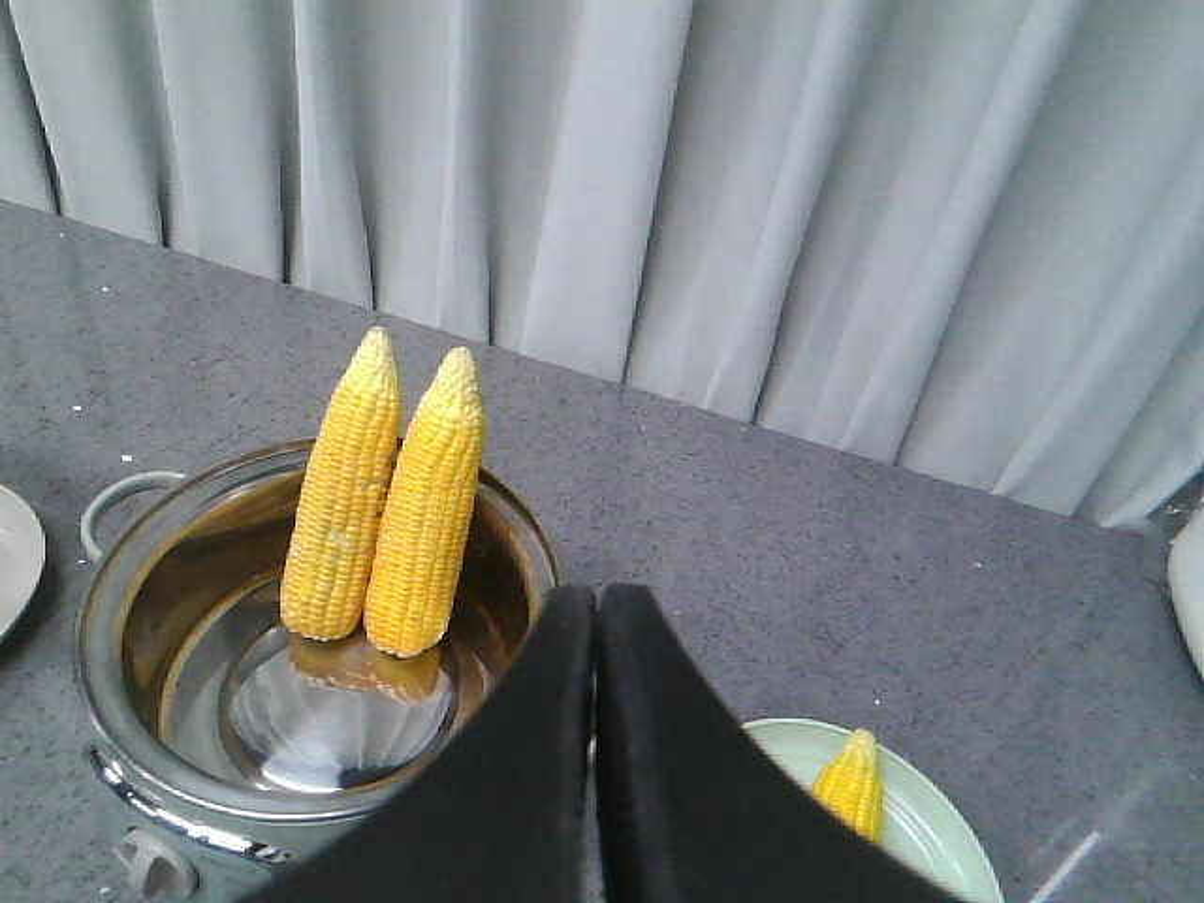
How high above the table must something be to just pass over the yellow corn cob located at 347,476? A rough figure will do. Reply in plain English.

It reaches 19 centimetres.

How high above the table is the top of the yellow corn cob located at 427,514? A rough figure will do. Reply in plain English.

It reaches 20 centimetres.

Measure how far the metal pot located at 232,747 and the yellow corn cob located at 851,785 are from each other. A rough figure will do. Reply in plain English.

Straight line: 33 centimetres.

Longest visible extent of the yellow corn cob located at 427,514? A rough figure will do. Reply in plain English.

Best guess, 18 centimetres.

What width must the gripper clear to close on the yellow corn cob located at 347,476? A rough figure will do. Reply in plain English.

5 centimetres wide.

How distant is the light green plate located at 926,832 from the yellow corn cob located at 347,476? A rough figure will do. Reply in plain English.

About 38 centimetres apart.

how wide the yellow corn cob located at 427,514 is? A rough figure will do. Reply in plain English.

Probably around 5 centimetres.

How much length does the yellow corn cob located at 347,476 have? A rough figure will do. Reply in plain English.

18 centimetres.

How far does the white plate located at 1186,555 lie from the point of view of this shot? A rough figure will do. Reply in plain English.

Somewhere near 69 centimetres.

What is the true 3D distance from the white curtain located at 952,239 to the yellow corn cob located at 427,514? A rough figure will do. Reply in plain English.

Roughly 41 centimetres in a straight line.

